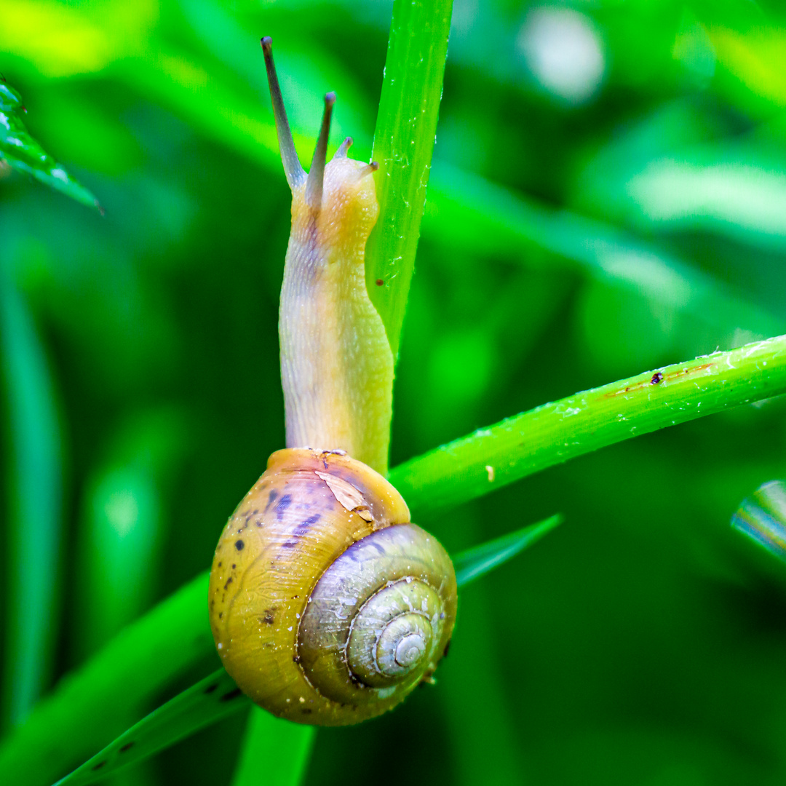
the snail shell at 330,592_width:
1.5 centimeters.
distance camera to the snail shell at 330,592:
6.7 centimeters.
